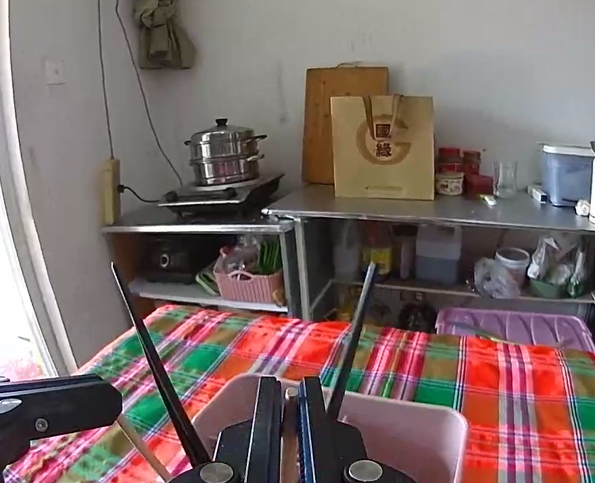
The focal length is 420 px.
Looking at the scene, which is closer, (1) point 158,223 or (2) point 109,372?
(2) point 109,372

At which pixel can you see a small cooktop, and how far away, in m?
(220,198), 1.267 m

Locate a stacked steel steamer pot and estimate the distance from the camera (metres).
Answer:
(225,152), 1.354 metres

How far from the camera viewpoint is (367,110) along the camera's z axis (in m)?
1.198

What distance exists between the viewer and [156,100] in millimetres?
1612

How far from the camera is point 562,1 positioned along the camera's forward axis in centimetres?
107.9

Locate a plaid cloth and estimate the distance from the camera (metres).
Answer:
(558, 421), 0.344 metres

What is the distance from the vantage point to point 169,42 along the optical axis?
1.534m

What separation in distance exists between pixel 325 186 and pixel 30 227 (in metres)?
1.035

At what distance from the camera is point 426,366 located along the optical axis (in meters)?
0.463

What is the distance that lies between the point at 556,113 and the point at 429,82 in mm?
473

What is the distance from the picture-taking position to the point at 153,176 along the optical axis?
64.23 inches

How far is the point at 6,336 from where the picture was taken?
6.388 ft

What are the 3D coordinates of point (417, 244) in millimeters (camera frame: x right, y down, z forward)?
(416, 4, 1409)

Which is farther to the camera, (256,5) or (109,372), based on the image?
(256,5)

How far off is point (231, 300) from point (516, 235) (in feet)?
3.414

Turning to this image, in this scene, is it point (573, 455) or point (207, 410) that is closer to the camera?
point (207, 410)

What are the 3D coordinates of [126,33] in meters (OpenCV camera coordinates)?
(-0.659, -0.844, 1.406)

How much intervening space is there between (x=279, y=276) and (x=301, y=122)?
645 millimetres

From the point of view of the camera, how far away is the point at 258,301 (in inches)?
51.06

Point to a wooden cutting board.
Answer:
[322, 117]
